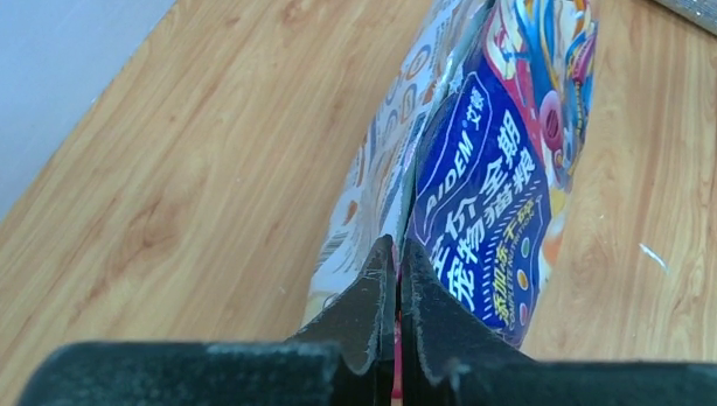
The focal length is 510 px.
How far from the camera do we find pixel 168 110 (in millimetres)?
561

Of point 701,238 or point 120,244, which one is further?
point 120,244

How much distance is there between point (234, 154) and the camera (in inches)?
20.64

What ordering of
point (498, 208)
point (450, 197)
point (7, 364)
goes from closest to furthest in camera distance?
point (450, 197), point (498, 208), point (7, 364)

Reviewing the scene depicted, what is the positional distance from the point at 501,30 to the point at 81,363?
20.6 centimetres

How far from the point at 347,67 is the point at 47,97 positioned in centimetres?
30.4

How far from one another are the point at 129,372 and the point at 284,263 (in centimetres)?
43.3

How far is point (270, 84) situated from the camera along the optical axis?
562 mm

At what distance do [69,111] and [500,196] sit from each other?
507 mm

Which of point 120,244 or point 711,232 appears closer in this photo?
point 711,232

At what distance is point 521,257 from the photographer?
254 millimetres

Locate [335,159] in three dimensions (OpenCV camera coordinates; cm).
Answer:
(-2.1, -4.4, 50.7)

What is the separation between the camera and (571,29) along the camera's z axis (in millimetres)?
273

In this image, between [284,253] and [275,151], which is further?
[275,151]

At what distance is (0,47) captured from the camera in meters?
0.47

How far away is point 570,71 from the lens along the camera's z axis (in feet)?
0.91

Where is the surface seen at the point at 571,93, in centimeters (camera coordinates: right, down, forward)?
(12.5, -6.4, 28.5)

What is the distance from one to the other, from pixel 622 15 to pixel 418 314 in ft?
1.94

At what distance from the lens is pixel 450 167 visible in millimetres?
176

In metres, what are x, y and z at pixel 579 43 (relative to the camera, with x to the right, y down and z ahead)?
(0.131, -0.094, 0.285)

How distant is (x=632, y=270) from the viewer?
16.40 inches

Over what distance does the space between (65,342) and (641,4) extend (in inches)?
26.94

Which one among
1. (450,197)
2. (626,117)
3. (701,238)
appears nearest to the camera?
(450,197)
